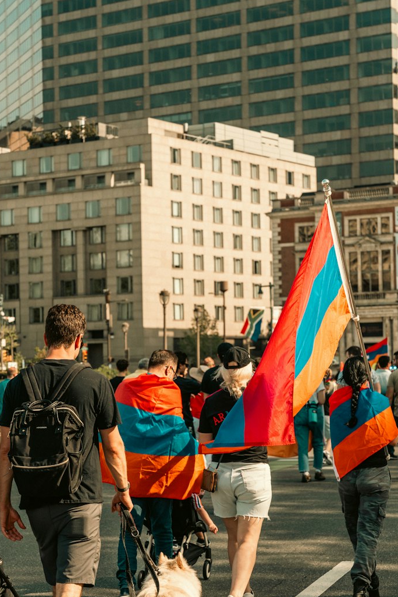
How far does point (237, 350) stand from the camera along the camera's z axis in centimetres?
757

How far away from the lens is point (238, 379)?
7598mm

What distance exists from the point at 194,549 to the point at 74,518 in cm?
329

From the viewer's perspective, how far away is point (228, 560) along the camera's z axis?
8.52m

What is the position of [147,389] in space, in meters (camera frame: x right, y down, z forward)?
(-0.41, 0.72, 8.10)

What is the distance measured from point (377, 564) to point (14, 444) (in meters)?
4.81

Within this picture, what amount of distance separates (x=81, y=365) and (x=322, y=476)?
1148cm

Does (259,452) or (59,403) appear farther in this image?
(259,452)

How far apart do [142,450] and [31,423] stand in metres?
2.75

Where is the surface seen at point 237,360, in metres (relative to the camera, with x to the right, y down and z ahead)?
(0.28, 0.46, 7.58)

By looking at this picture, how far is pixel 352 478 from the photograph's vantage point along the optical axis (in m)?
7.82

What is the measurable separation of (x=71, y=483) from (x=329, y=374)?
45.8ft

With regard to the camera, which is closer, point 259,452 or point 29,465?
point 29,465

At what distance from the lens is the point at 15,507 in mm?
13773

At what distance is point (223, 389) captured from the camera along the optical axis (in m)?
7.72

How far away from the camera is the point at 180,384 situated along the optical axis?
11612mm

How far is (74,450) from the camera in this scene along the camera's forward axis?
5272 millimetres

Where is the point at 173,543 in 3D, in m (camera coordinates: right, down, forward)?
(-0.22, 2.15, 8.91)

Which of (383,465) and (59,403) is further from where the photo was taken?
(383,465)

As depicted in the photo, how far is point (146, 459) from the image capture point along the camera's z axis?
7.89 metres

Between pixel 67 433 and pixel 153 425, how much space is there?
276 centimetres
